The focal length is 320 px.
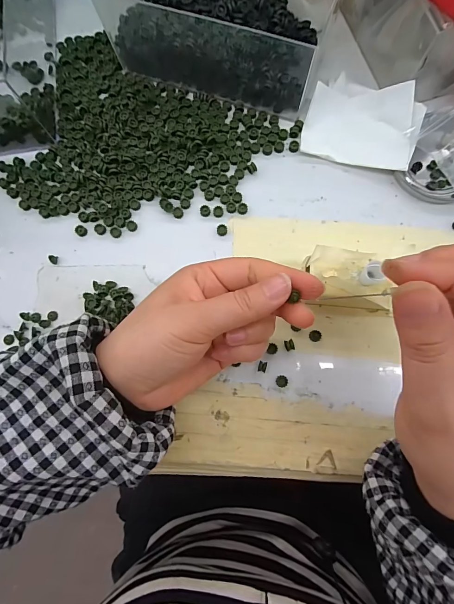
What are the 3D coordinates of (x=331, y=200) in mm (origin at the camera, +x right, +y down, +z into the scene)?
(88, -85, 272)

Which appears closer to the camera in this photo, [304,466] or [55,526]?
[304,466]

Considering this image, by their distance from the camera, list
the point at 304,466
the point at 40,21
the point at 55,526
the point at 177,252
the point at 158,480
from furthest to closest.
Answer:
the point at 55,526 → the point at 158,480 → the point at 40,21 → the point at 177,252 → the point at 304,466

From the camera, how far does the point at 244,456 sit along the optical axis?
0.24 m

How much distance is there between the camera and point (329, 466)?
233mm

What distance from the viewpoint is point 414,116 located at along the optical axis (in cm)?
25.8

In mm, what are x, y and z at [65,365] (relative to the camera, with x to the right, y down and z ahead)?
(-80, 31, 159)

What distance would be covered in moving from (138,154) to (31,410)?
8.50 inches

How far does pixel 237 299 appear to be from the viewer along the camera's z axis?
0.17 m

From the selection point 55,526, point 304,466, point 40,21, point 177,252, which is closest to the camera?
point 304,466

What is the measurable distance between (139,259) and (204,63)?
0.554 ft

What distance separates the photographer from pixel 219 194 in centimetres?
27.4

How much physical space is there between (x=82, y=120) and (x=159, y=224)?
4.78 inches

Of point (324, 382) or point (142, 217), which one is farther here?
point (142, 217)

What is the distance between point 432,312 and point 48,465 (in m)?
0.19

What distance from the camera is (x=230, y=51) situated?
9.96 inches

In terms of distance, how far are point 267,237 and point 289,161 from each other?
2.83 inches

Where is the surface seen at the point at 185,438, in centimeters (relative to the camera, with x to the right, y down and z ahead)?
(-3.1, 10.1, 23.9)

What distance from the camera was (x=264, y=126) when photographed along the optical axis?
284 mm

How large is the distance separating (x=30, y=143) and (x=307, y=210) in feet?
0.84

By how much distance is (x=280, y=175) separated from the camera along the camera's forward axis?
0.28 m

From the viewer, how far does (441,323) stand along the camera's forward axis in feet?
0.40
